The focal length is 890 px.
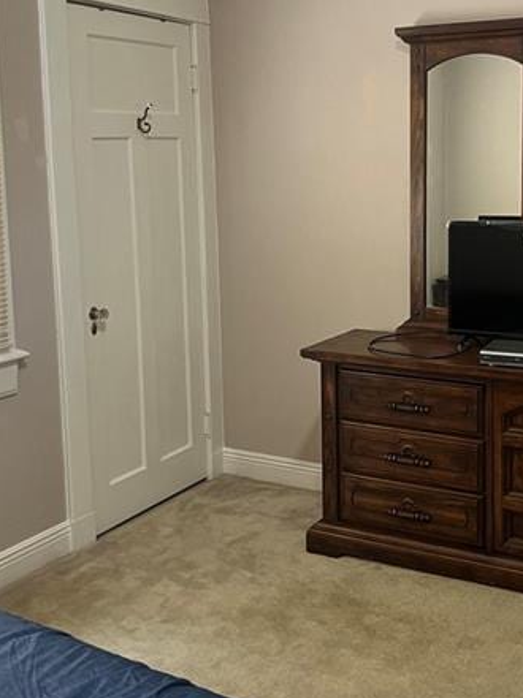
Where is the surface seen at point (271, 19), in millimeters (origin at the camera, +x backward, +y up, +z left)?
(-3775, 1447, -42)

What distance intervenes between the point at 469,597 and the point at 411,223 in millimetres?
1433

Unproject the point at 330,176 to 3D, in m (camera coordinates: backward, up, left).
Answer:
(-3.76, 0.74, -0.30)

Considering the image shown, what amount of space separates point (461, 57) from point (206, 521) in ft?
7.05

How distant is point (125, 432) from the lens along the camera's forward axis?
3.79m

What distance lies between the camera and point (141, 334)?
3816mm

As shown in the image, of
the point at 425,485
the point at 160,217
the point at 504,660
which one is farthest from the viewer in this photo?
the point at 160,217

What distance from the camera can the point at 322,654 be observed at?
2.80 m

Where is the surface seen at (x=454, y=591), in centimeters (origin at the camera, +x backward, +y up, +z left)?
(-312, -83, -66)

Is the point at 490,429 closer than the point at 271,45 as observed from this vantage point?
Yes

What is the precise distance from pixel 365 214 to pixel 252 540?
1.40m

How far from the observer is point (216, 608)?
3103 mm

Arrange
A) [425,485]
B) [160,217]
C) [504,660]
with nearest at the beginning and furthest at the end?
[504,660] < [425,485] < [160,217]

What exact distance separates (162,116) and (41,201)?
776 mm

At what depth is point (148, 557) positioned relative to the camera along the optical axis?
350 centimetres

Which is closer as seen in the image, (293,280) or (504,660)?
(504,660)

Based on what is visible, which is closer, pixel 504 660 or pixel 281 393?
pixel 504 660

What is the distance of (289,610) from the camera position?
10.1 feet

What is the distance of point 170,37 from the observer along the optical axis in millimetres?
3760

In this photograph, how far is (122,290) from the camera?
3690 millimetres

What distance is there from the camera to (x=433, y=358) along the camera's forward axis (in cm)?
316

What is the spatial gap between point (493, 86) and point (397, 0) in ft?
1.84

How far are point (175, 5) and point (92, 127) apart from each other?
2.43ft
